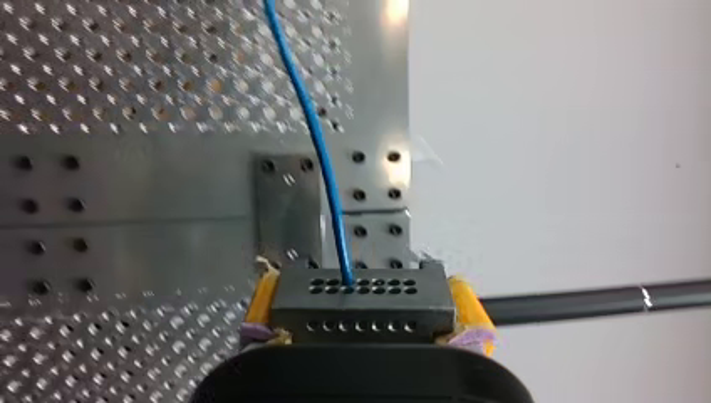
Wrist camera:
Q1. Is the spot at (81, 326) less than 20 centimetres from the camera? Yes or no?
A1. no

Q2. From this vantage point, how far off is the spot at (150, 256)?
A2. Roughly 38.7 centimetres from the viewpoint.

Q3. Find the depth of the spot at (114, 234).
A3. The spot at (114, 234) sits about 37.9 centimetres away.

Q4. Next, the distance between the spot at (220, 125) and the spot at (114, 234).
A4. The distance is about 11.3 centimetres.

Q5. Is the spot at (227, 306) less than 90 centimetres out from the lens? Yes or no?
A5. yes

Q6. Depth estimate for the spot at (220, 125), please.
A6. The depth is 38.3 centimetres.

